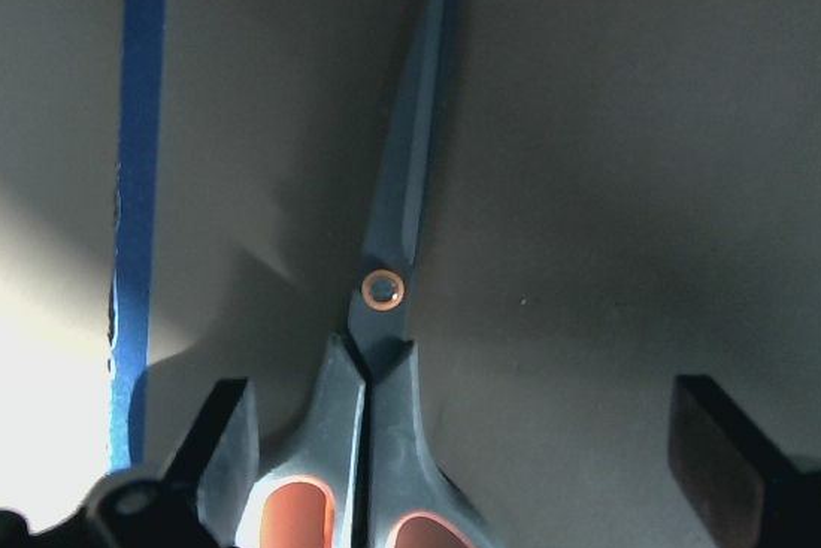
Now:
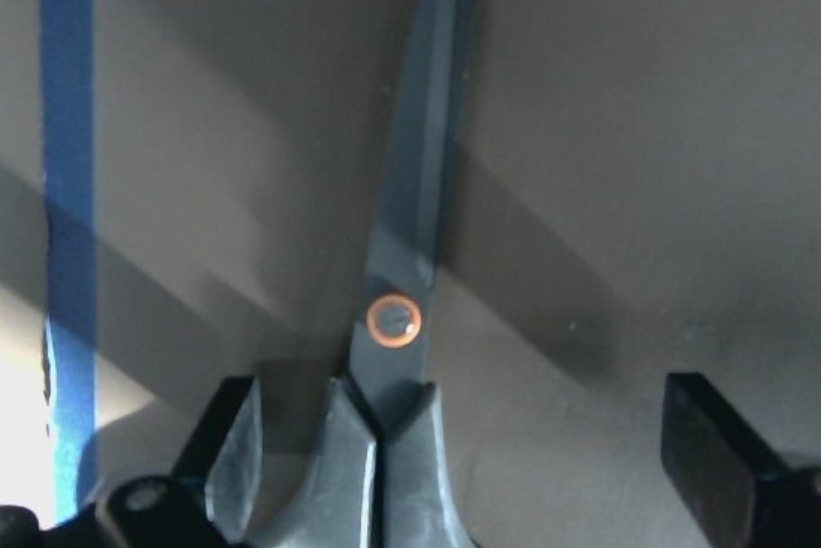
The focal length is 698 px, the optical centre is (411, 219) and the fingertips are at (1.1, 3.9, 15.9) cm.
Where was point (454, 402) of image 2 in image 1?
[428, 353]
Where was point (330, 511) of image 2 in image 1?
[328, 436]
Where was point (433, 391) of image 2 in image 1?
[412, 347]
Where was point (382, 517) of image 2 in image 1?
[368, 444]
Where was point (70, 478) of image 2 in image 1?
[124, 404]
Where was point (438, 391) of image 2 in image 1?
[415, 347]
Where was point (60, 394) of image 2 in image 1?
[120, 337]
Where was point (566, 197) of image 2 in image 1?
[522, 200]
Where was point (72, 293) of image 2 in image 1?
[134, 257]
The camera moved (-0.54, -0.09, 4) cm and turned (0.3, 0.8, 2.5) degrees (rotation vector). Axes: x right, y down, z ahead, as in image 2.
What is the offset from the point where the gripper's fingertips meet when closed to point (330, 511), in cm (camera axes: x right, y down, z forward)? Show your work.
Match in image 1: (328, 436)
Lens distortion: small
Corrected for the turn = (328, 436) rotated by (-0.3, -0.8, -2.5) degrees = (328, 444)
Shift in y = 444 - 511 = -67 px
Pixels from centre = 444 - 219 = 225 px
Depth = (focal length * move down - pixels from centre * move ahead) / shift = (698 * (-0.09) - 225 * 4) / (-67) = (-62.82 - 900) / (-67) = -962.82 / (-67) = 14.4 cm
Right of the camera = (x - centre x) * depth / focal length = (330 - 411) * 14.4 / 698 = -1.7 cm
Down from the camera = (y - centre y) * depth / focal length = (511 - 219) * 14.4 / 698 = 6.0 cm
From the fingertips = (right, down, depth) - fingertips = (-1.7, 6.0, 14.4) - (1.1, 3.9, 15.9) = (-2.8, 2.1, -1.5) cm
If I closed now, would that point be between the fingertips? maybe
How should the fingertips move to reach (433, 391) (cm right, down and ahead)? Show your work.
Match in image 1: (412, 347)
Lens distortion: small
Corrected for the turn = (412, 347) rotated by (-0.3, -0.8, -2.5) degrees = (408, 351)
Shift in y = 351 - 391 = -40 px
Pixels from centre = 351 - 219 = 132 px
Depth = (focal length * move down - pixels from centre * move ahead) / shift = (698 * (-0.09) - 132 * 4) / (-40) = (-62.82 - 528) / (-40) = -590.82 / (-40) = 14.8 cm
Right of the camera = (x - centre x) * depth / focal length = (433 - 411) * 14.8 / 698 = 0.5 cm
Down from the camera = (y - centre y) * depth / focal length = (391 - 219) * 14.8 / 698 = 3.6 cm
From the fingertips = (right, down, depth) - fingertips = (0.5, 3.6, 14.8) - (1.1, 3.9, 15.9) = (-0.6, -0.3, -1.1) cm
If I closed now, would that point be between the fingertips? yes
